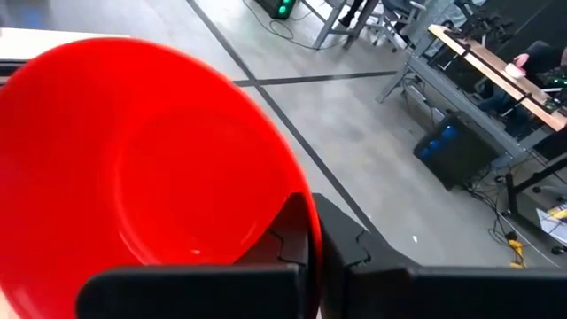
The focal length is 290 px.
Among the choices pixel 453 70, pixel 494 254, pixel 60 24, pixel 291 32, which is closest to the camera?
pixel 60 24

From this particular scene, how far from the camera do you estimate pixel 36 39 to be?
0.528 m

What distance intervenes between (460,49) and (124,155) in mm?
2817

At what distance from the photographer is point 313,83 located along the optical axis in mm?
2622

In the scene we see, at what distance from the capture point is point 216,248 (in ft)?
0.489

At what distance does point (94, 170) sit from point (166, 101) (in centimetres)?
4.9

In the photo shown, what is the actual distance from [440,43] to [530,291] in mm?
3087

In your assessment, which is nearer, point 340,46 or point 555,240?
point 555,240

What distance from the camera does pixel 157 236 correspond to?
0.477 feet

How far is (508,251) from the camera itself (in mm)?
2267

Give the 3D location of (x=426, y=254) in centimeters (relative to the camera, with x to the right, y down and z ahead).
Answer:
(94.2, 62.8, 185.7)

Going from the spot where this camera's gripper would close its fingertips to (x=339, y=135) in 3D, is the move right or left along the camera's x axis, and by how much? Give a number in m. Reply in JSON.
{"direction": "right", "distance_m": 0.448}

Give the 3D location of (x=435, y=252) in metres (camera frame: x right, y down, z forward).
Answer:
(1.026, 0.633, 1.905)

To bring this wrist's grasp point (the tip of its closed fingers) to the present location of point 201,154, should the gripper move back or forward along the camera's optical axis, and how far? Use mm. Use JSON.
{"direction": "forward", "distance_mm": 30}

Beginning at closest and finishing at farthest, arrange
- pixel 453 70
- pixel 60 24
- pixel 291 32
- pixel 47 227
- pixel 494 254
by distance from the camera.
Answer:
pixel 47 227 → pixel 60 24 → pixel 494 254 → pixel 453 70 → pixel 291 32

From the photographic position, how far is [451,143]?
7.825 ft

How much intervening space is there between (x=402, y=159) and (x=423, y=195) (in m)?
0.361

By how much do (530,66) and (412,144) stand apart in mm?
1136

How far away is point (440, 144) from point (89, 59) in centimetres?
274.7

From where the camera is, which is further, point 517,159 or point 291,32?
point 291,32

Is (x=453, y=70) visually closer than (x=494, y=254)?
No

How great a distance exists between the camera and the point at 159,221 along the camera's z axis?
146mm

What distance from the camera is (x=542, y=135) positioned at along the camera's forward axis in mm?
2197

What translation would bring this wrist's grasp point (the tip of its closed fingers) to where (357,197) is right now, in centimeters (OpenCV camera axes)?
(49.6, 24.2, 182.1)

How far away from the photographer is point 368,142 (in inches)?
94.68

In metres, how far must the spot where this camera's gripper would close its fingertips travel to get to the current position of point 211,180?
0.057

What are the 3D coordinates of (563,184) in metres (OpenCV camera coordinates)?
(2.874, 0.269, 2.906)
